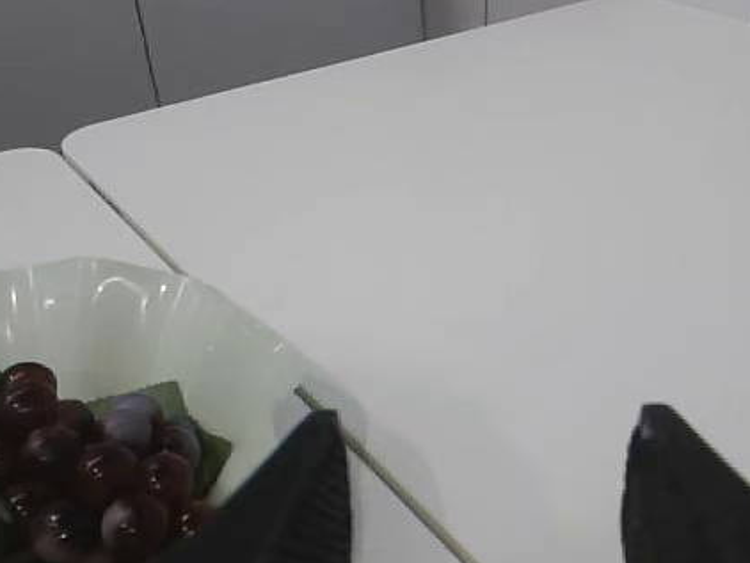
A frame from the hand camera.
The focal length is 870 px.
Question: The gripper should point straight at the grapes at (57, 471). How far must it move in each in-plane direction, in m? Count right and down as positive.
Answer: -0.129, 0.101

Question: Is the grapes at (57, 471) beyond where the jaws end up after a 0.18 meters advance along their pointing direction? Return a boolean.
Answer: false

